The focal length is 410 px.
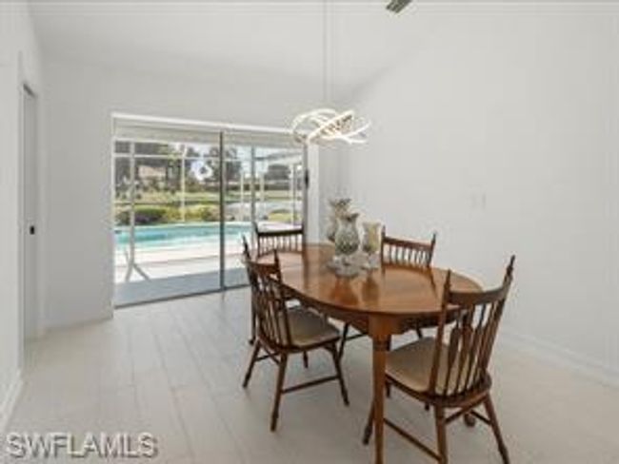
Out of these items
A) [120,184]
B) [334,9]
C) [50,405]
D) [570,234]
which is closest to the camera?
[50,405]

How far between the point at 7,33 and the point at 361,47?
2962 mm

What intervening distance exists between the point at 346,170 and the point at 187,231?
3.17 metres

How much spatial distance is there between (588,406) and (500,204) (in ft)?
5.30

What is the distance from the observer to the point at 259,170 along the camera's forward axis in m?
5.50

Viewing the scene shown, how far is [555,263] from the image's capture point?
3057 mm

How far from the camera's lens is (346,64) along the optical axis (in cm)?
437

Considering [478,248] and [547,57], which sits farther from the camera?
[478,248]

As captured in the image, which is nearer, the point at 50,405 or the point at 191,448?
the point at 191,448

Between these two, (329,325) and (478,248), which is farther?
(478,248)

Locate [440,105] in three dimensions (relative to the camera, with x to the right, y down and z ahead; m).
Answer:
(1.27, -1.23, 3.93)

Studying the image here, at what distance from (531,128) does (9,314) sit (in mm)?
3783

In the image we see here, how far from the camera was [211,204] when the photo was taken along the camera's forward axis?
20.4 ft

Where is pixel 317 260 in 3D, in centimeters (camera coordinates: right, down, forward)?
(6, 21, 304)

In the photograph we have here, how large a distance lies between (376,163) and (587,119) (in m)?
2.29

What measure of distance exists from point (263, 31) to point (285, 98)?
1.25 metres

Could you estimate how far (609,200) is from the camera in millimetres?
2723

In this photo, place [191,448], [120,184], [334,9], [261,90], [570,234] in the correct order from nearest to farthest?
[191,448], [570,234], [334,9], [261,90], [120,184]

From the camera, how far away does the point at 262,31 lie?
3598 mm

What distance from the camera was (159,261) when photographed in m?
6.83

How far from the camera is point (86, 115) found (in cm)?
367

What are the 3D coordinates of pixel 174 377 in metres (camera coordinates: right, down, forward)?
(-0.91, 0.98, 2.75)

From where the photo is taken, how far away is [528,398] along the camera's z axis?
2.51 metres
